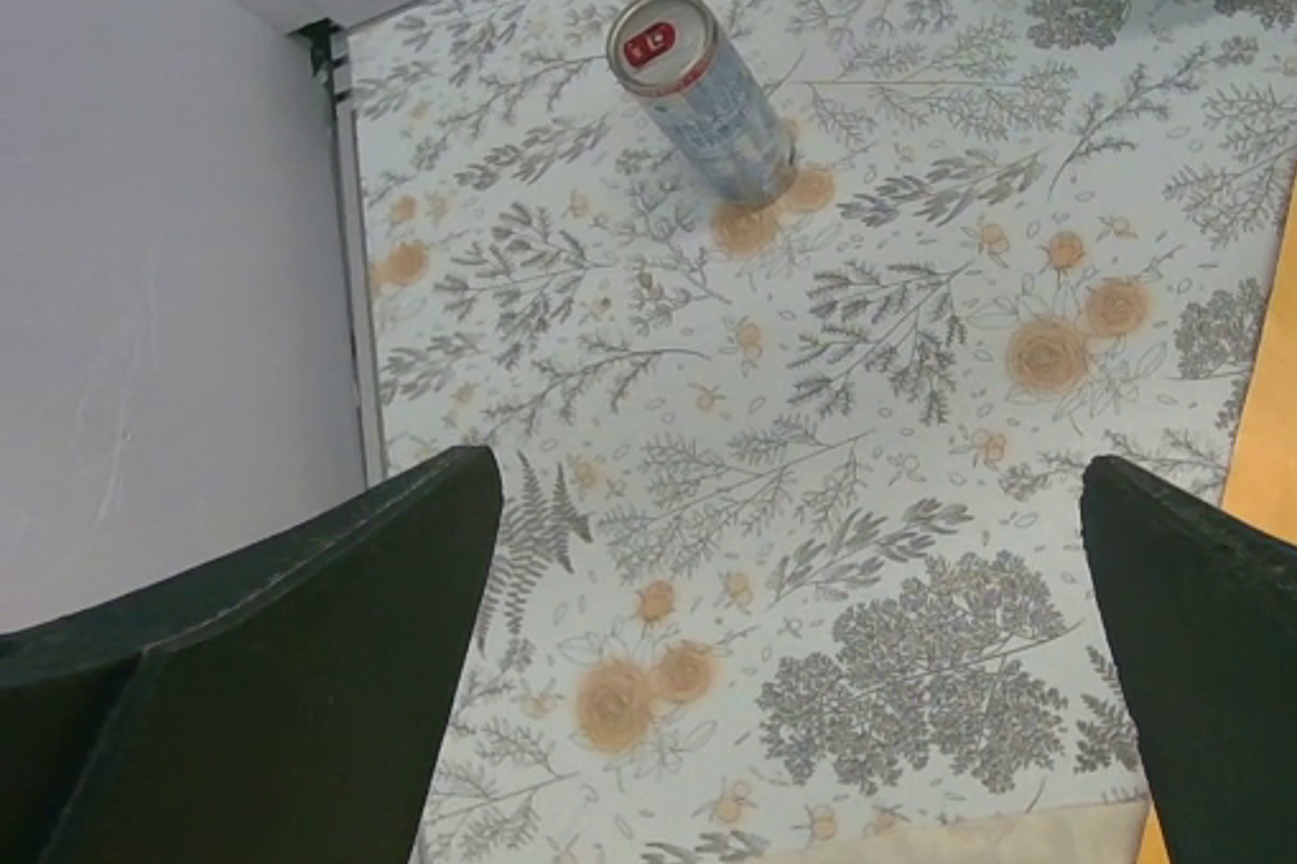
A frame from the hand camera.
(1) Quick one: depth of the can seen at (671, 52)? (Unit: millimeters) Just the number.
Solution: 442
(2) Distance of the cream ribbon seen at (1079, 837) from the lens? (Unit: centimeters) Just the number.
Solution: 43.2
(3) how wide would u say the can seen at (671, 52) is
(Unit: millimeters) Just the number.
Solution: 49
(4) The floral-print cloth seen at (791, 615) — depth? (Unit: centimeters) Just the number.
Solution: 49.5
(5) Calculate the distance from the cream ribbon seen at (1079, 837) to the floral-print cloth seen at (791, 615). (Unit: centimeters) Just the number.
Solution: 16.2
